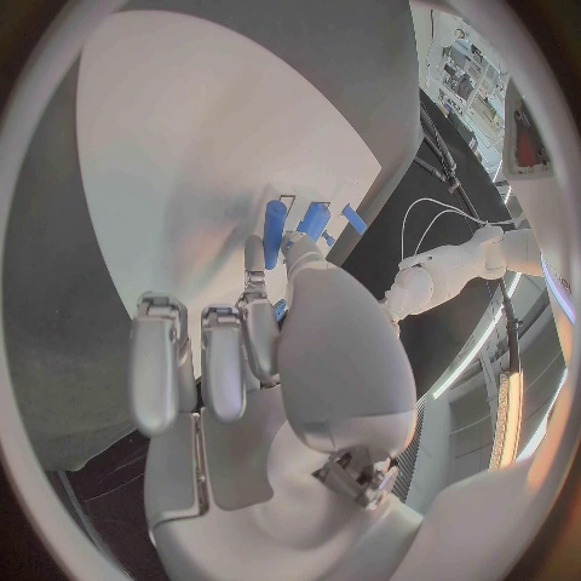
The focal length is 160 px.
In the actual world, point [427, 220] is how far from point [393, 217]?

Looks like 15.1 centimetres.

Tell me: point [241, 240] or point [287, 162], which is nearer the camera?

Point [287, 162] is in front.

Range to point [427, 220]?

Somewhere near 50.0 centimetres.

